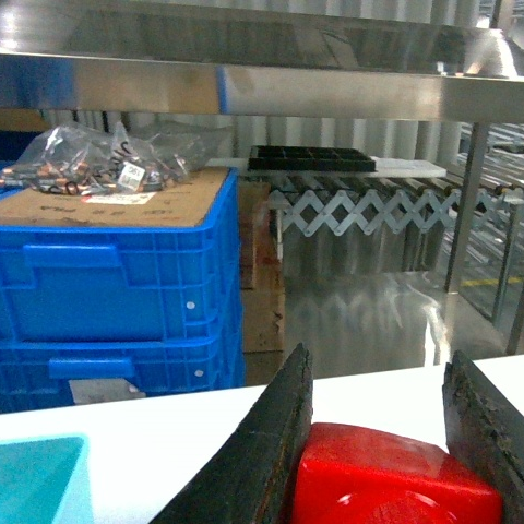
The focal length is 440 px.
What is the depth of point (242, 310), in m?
1.02
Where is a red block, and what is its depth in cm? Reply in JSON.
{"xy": [390, 481], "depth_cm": 6.9}
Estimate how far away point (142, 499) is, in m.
0.43
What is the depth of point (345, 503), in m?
0.07
